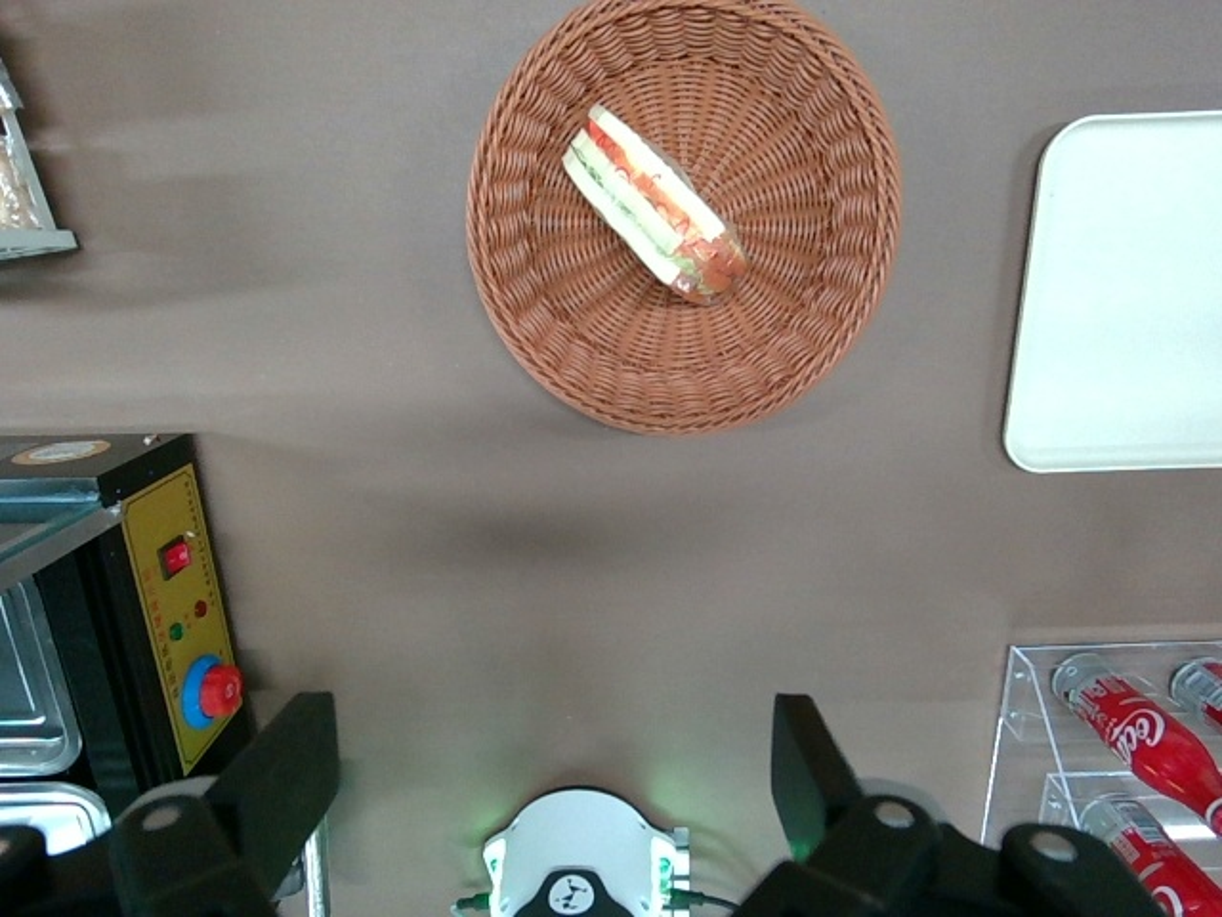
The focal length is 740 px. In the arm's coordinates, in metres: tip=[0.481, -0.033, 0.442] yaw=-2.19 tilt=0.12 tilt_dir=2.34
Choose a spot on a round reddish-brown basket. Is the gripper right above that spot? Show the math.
Round reddish-brown basket: at (575, 323)
Spot straight below the gripper: (607, 384)
Error right in the image ≈ -0.024 m
Error up in the image ≈ 0.044 m
Image right, in the arm's axes = (cos(yaw), sin(yaw)) = (cos(-2.19), sin(-2.19)) = (-0.580, -0.814)
Image up, in the arm's axes = (-sin(yaw), cos(yaw)) = (0.814, -0.580)
Move = error right × image right + error up × image up = -0.024 × (-0.580, -0.814) + 0.044 × (0.814, -0.580) = (0.050, -0.006) m
Goal = tip + move = (0.481, -0.033) + (0.050, -0.006) = (0.531, -0.039) m
Distance to move = √(0.050² + (-0.006)²) = 0.050 m
Lined up (within 0.02 m)? 0.050 ≥ 0.02, so no
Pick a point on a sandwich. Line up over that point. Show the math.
Sandwich: at (653, 203)
Spot straight below the gripper: (607, 384)
Error right in the image ≈ 0.032 m
Error up in the image ≈ 0.125 m
Image right, in the arm's axes = (cos(yaw), sin(yaw)) = (cos(-2.19), sin(-2.19)) = (-0.580, -0.814)
Image up, in the arm's axes = (-sin(yaw), cos(yaw)) = (0.814, -0.580)
Move = error right × image right + error up × image up = 0.032 × (-0.580, -0.814) + 0.125 × (0.814, -0.580) = (0.083, -0.099) m
Goal = tip + move = (0.481, -0.033) + (0.083, -0.099) = (0.564, -0.132) m
Distance to move = √(0.083² + (-0.099)²) = 0.129 m
Already lined up (within 0.02 m)? 0.129 ≥ 0.02, so no
